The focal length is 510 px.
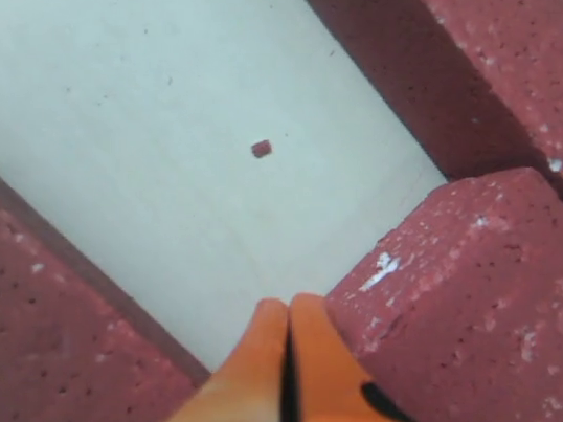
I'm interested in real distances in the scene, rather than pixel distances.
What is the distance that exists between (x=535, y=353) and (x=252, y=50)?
12.6 centimetres

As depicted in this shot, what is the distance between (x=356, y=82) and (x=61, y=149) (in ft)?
0.327

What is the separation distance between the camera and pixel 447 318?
0.425ft

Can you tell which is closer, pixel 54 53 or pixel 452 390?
pixel 452 390

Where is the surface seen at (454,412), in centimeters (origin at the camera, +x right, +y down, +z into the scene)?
(4.3, 5.0, 12.9)

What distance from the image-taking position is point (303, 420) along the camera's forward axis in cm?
7.2

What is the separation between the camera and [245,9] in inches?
6.89

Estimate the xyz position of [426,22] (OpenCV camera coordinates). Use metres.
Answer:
(0.040, -0.052, 0.140)

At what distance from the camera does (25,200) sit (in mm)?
156

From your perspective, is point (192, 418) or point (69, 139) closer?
point (192, 418)

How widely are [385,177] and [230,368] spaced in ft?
0.371

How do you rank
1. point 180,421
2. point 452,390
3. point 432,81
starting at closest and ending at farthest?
point 180,421, point 452,390, point 432,81

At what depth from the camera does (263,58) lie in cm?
17.5

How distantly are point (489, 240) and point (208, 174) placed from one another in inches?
3.44

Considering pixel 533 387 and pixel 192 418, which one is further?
pixel 533 387

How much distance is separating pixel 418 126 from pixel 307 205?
0.047m

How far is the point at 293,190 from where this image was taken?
0.572ft

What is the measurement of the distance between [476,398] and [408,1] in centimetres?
10.6

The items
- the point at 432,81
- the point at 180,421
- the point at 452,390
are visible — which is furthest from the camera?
the point at 432,81

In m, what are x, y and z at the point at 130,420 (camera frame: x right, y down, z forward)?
(-0.032, 0.044, 0.111)

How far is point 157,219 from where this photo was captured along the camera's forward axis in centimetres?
16.4

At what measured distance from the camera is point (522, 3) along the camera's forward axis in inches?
5.73

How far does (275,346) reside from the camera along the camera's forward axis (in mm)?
92
